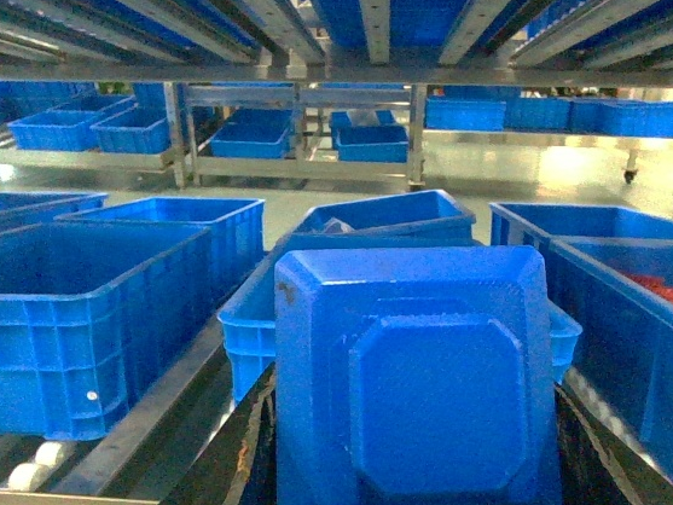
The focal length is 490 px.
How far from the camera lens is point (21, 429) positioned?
0.522 m

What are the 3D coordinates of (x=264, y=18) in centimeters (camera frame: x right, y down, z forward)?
(-10.3, -33.6, 72.1)

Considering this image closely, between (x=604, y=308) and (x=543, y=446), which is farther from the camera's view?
(x=604, y=308)

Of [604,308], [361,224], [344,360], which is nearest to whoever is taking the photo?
[344,360]

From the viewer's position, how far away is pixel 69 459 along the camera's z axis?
516 mm

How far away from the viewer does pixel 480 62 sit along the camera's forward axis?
3.673 ft

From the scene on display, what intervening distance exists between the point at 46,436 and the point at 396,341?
0.565 metres

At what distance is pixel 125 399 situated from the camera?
1.792 feet

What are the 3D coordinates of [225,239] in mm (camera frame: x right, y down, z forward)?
(-223, -25, 1002)

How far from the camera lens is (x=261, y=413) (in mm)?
71

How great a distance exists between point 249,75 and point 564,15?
0.683m

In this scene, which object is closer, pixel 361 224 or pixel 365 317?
pixel 365 317

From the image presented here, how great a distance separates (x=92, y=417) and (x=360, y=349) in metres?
0.533

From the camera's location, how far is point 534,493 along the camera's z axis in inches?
2.63

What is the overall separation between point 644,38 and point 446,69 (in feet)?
1.407

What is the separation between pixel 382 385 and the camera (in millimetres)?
65

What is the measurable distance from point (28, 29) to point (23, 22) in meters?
0.013

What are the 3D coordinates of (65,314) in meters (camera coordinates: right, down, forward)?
(-0.261, 0.061, 0.482)

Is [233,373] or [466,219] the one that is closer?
[233,373]

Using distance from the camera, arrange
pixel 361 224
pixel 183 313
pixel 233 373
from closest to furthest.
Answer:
pixel 233 373
pixel 183 313
pixel 361 224

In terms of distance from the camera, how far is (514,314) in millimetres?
66

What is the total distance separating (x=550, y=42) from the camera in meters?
0.847

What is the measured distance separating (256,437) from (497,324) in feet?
0.119
